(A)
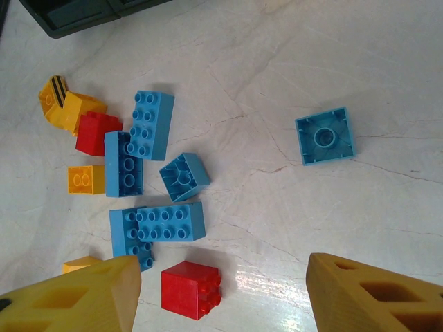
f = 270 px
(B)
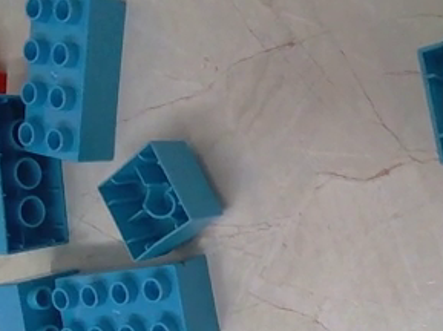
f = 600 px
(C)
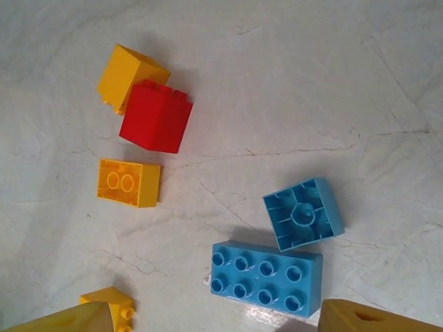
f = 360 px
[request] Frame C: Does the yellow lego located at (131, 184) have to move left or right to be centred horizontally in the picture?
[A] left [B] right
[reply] B
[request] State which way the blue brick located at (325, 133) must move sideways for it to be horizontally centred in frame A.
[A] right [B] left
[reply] B
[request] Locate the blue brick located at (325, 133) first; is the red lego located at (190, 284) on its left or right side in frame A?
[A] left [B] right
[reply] A
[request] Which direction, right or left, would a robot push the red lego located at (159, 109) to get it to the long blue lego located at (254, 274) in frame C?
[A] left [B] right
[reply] B
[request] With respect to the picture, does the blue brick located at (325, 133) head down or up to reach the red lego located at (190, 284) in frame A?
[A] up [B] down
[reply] B
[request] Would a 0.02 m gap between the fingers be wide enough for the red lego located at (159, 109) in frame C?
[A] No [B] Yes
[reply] A
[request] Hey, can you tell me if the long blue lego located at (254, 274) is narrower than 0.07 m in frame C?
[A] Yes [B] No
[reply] A
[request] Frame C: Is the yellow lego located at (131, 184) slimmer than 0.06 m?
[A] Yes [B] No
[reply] A
